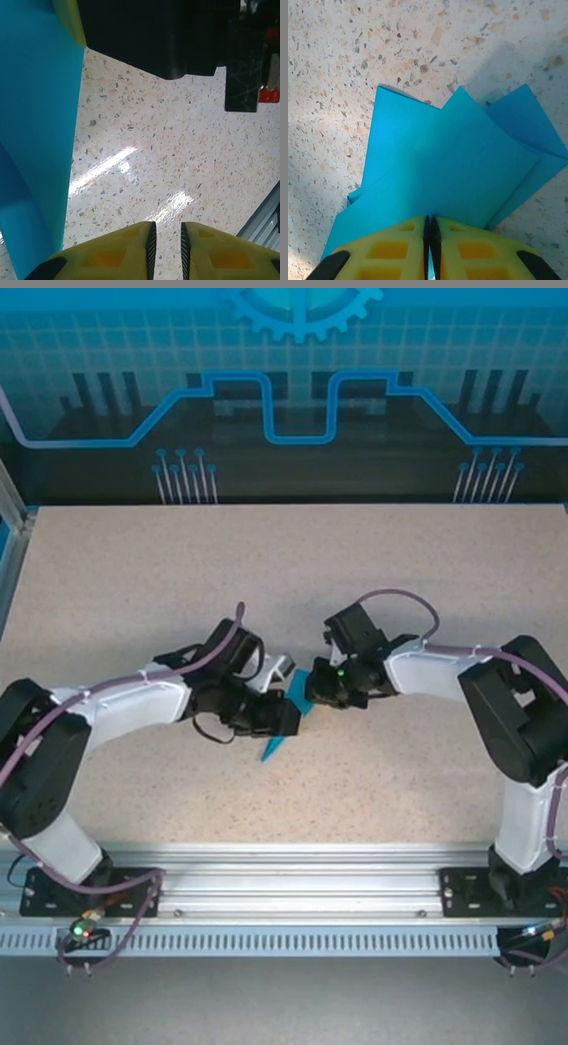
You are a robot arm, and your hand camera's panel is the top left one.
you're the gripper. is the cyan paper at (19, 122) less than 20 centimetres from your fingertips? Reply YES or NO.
YES
